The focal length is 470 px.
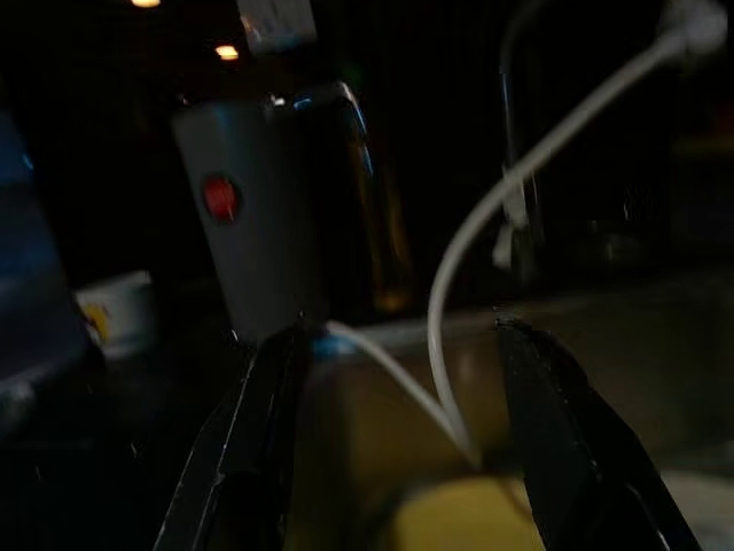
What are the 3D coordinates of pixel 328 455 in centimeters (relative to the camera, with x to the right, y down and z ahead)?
(-3.9, 18.3, 44.3)

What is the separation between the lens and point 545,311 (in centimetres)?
48.1

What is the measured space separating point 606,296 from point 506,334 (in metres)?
0.434

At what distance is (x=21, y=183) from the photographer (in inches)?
20.33

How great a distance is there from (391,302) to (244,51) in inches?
13.56

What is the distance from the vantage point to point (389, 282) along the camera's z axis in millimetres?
533

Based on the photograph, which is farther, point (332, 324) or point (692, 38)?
point (332, 324)

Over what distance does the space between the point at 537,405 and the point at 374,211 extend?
0.429 meters

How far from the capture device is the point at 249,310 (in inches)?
18.99

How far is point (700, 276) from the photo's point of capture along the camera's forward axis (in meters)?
0.472

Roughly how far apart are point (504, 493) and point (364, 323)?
0.745ft

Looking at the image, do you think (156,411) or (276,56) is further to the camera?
(276,56)

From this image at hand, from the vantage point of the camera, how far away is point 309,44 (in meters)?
0.545

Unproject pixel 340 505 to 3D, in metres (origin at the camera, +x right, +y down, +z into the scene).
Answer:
(-0.029, 0.237, 0.452)

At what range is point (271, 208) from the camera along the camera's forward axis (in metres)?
0.454

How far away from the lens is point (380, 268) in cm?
52.8

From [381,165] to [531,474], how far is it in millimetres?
431

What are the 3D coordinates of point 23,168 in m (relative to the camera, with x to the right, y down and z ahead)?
(-0.402, -0.110, 0.537)

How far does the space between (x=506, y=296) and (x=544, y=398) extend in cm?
44.1

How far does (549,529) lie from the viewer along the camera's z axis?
0.077 metres
